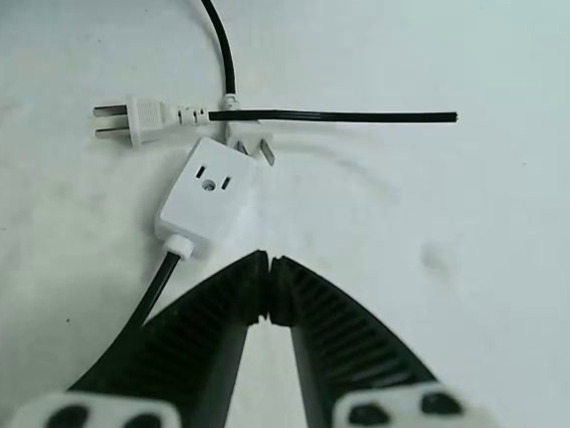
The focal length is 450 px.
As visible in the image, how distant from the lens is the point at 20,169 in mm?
191

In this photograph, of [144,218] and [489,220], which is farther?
[489,220]

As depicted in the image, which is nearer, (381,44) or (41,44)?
(41,44)

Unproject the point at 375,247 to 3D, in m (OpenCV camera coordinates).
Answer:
(0.044, 0.016, 0.222)

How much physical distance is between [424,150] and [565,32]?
0.716ft

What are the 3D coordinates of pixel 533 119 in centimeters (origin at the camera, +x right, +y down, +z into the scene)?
(16.8, -6.3, 30.5)

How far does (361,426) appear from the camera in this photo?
7.4 centimetres

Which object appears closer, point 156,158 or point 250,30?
point 156,158

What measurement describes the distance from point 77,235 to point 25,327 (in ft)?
0.129

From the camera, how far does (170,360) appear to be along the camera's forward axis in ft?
0.304

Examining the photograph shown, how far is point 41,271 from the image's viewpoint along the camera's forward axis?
6.86 inches

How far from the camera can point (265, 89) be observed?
25.3 cm

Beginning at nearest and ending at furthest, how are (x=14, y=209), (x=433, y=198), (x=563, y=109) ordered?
(x=14, y=209), (x=433, y=198), (x=563, y=109)

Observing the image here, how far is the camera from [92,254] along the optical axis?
0.599ft

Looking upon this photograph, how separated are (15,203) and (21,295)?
0.039 meters

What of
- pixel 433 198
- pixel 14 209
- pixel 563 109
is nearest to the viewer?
pixel 14 209

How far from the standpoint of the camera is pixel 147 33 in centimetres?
24.8

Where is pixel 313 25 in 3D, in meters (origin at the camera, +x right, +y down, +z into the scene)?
(0.019, -0.123, 0.291)

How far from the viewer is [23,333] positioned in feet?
0.534

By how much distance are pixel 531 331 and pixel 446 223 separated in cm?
6.5

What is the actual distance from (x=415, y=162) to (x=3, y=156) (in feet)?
0.671

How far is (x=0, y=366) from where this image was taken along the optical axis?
15.6 centimetres

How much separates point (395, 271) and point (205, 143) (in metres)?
0.108
